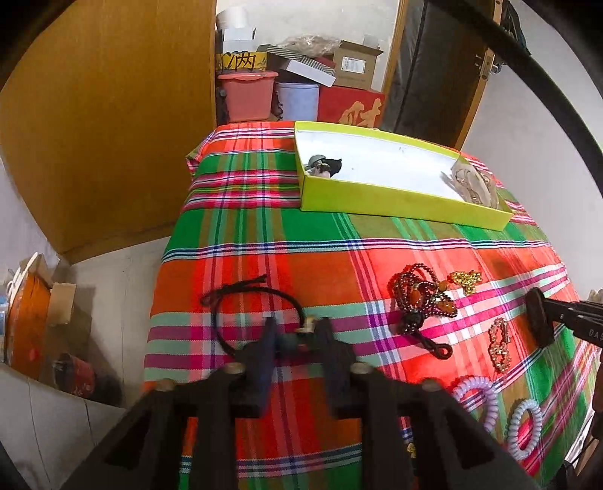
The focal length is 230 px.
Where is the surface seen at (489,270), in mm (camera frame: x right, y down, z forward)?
(191, 8, 175)

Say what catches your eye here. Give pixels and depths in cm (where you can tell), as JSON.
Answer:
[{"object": "black cord bracelet", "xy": [241, 297]}, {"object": "plaid-covered table", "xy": [320, 259], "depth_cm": 16.0}, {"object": "dark beaded necklace", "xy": [421, 294]}, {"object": "yellow-green box", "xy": [396, 198], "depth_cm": 18.3}]

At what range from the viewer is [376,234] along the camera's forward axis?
0.184 metres

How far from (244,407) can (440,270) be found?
0.575ft

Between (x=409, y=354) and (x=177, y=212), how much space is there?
815 millimetres

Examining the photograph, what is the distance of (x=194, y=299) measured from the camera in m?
0.132

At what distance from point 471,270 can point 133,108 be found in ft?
2.478

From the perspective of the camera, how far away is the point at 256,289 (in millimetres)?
141

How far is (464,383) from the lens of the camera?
0.346ft

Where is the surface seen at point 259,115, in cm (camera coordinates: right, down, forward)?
(-15.7, -58.0, 76.9)

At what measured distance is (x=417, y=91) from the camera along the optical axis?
1293 mm

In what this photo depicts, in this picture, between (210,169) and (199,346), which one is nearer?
(199,346)

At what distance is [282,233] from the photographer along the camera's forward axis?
0.567 feet

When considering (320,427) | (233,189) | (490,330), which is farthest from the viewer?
(233,189)

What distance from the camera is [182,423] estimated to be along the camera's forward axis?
0.058 m

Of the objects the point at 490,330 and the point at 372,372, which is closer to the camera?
the point at 372,372

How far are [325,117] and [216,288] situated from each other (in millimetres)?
1103

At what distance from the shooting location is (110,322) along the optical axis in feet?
1.845
